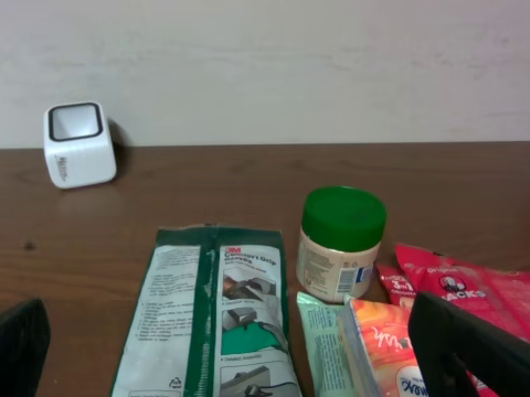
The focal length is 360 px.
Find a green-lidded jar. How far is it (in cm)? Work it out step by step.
Pixel: (342, 225)
Opposite edges: (301, 236), (377, 251)
Apparent span = sqrt((377 - 301)^2 + (251 - 236)^2) = 77 px
True span ≈ 6.0 cm
Distance from the camera = focal length * true span / apparent span = 360 * 6.0 / 77 = 28.1 cm
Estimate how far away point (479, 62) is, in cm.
54.3
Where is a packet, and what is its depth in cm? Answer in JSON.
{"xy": [505, 297], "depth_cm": 27.0}
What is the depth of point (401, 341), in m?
0.23
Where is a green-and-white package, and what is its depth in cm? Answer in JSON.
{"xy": [205, 351], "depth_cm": 26.0}
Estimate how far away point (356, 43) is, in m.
0.53
